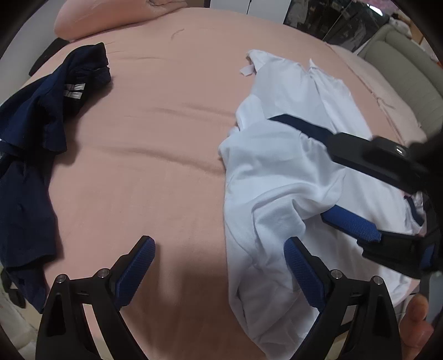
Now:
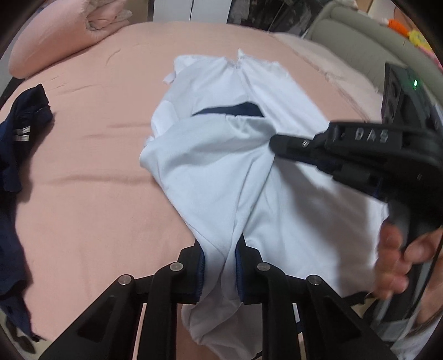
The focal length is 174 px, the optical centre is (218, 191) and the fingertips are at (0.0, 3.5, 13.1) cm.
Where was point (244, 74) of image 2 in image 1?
[316, 85]
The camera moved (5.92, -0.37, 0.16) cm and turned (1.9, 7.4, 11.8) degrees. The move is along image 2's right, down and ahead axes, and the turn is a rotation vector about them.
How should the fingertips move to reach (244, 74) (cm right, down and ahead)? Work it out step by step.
Match in image 1: (316, 85)
Lens distortion: too large to triangulate
Depth ≈ 24.2 cm
Right of the camera ≈ 4.4 cm
Down from the camera ≈ -19.8 cm
From the fingertips = (right, down, depth) − fingertips = (4.4, -19.8, 24.2) − (0.0, 3.5, 13.1) = (4.4, -23.3, 11.1) cm
Would the fingertips close on that exact spot? no
